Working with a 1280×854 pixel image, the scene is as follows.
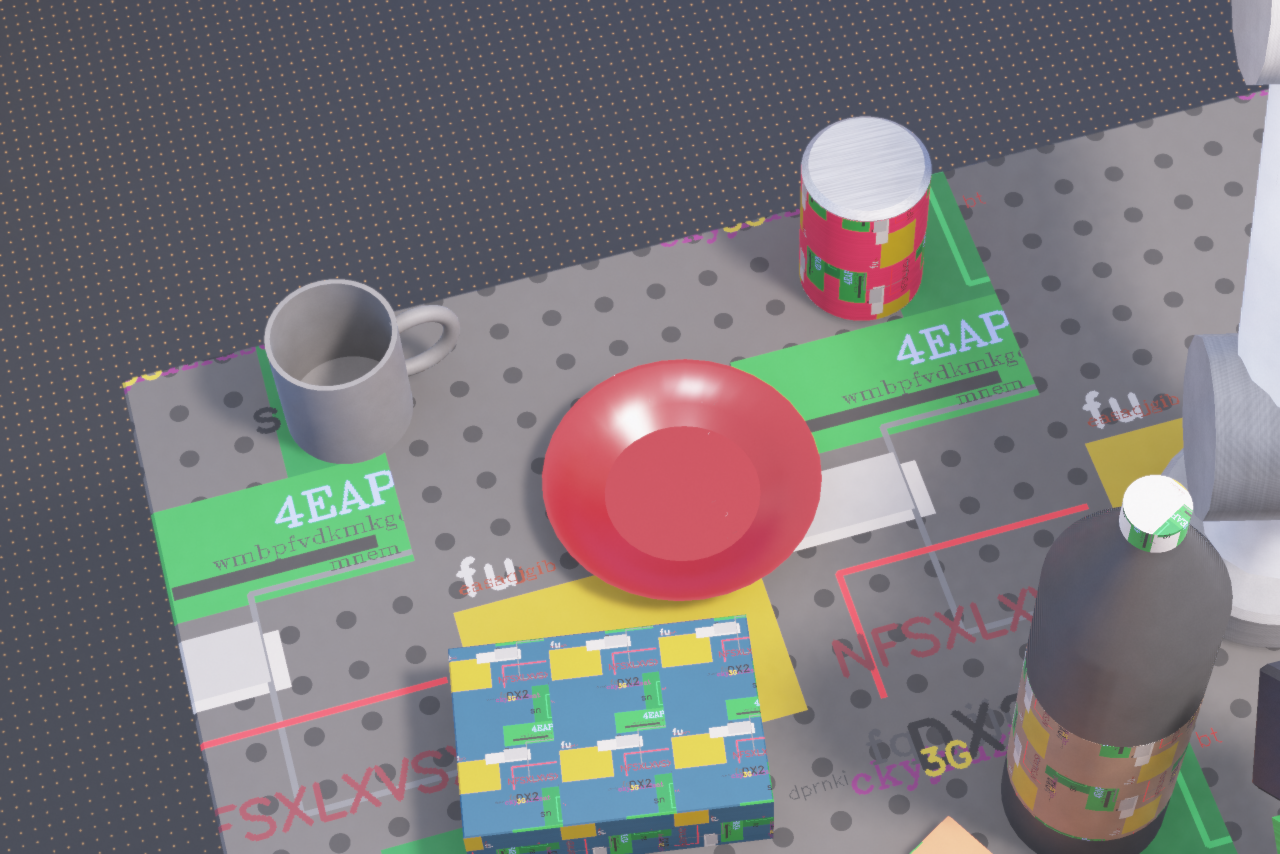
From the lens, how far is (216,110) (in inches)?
100.99

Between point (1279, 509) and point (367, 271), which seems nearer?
point (1279, 509)

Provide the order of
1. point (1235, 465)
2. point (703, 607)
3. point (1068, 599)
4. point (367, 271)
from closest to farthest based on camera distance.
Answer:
1. point (1068, 599)
2. point (1235, 465)
3. point (703, 607)
4. point (367, 271)

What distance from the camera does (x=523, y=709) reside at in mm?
1407

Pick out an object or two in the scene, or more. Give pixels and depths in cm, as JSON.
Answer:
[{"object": "mug", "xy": [341, 351], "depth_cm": 157.8}, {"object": "box", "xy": [612, 741], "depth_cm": 139.6}]

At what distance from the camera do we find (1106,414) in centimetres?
154.7

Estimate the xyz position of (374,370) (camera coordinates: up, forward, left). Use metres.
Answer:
(0.032, 1.486, 0.148)

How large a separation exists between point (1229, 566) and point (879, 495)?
0.661 ft

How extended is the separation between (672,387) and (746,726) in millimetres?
239

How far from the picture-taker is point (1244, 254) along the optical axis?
1.602m

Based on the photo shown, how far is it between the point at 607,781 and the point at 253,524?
0.928 ft

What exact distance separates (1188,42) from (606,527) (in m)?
1.259

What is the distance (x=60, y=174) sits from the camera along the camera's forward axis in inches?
99.68

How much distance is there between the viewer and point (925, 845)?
1396mm

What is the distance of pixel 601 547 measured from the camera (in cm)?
149.9

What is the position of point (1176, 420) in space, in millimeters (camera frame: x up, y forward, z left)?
(4, 1543, -311)

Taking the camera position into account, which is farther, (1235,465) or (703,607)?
(703,607)

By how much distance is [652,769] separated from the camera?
4.549 ft
